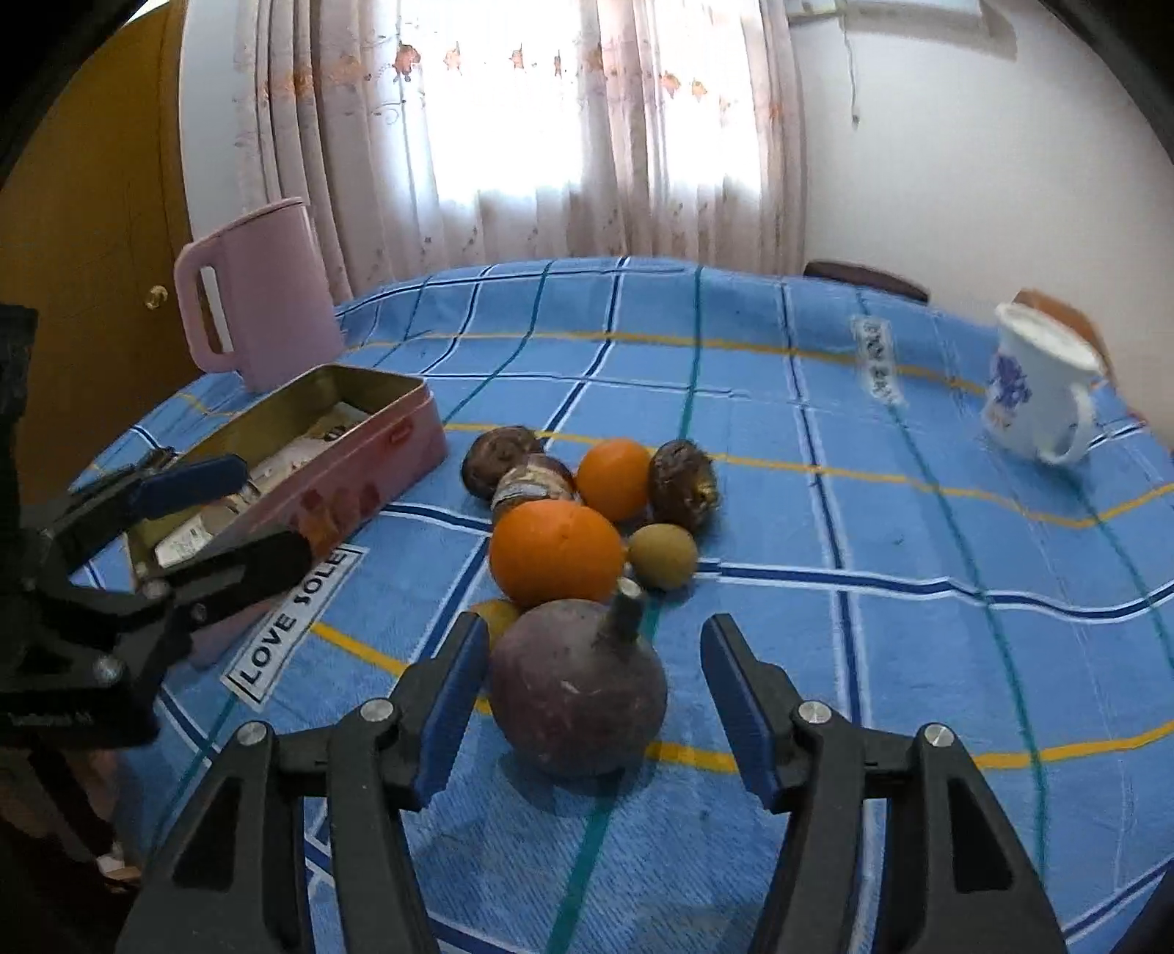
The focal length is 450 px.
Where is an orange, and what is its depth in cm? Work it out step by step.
Pixel: (548, 548)
Endpoints: (488, 557), (624, 547)
Apparent size = √((624 - 488)² + (557 - 547)²) = 136 px
Actual size ≈ 4.7 cm
Depth = focal length · actual size / apparent size = 450 · 4.7 / 136 = 15.6 cm
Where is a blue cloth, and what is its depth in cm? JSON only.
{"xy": [919, 574], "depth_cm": 15.4}
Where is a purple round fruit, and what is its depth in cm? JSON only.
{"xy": [577, 684], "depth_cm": 9.9}
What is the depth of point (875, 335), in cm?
30.1
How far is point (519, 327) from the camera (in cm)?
40.3
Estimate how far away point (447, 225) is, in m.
0.976
